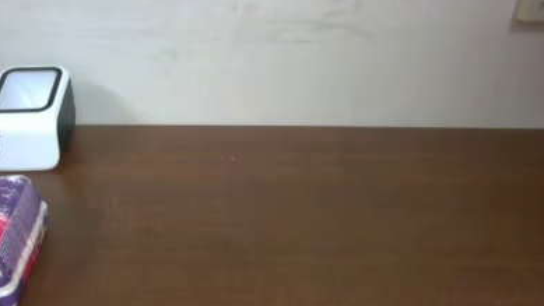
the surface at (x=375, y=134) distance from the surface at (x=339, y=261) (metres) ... 0.277
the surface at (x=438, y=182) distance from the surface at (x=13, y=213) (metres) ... 0.421
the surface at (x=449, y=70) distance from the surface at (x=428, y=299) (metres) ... 0.362
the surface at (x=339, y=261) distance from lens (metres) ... 0.382
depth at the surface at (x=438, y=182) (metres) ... 0.514
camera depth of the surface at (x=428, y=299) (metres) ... 0.348
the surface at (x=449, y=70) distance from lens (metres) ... 0.619
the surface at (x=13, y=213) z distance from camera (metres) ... 0.326
